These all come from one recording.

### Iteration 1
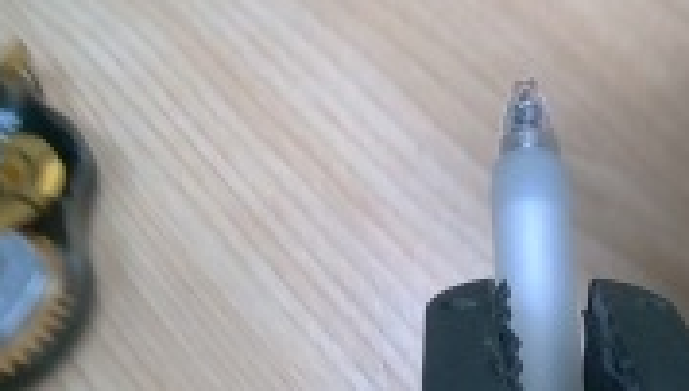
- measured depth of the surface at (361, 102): 0.218 m

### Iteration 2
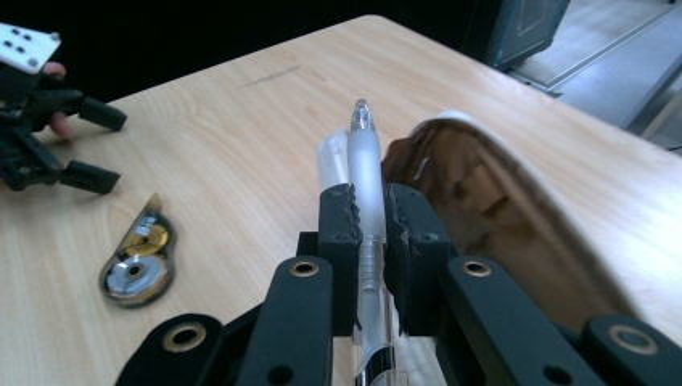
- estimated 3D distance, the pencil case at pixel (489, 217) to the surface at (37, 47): 0.354 m
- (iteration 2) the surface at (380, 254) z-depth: 0.095 m
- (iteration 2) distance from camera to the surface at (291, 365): 0.049 m

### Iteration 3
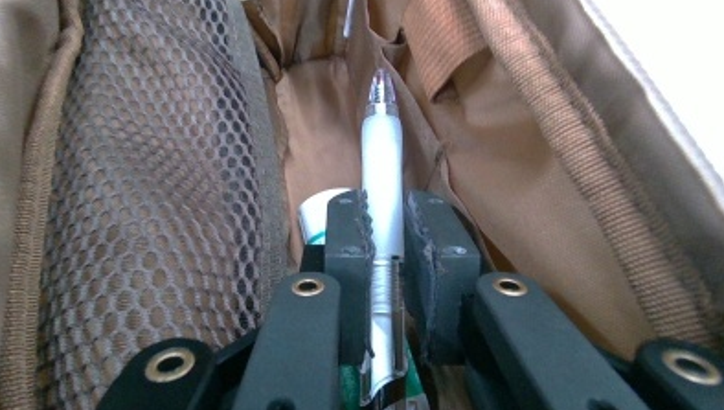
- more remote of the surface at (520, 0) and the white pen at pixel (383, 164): the white pen at pixel (383, 164)
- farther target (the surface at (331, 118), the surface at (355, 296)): the surface at (331, 118)
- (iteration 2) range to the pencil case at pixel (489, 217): 0.211 m
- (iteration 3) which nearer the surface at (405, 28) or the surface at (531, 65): the surface at (531, 65)
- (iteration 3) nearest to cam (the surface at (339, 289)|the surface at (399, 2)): the surface at (339, 289)
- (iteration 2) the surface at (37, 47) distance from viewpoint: 0.269 m
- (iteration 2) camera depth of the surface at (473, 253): 0.229 m
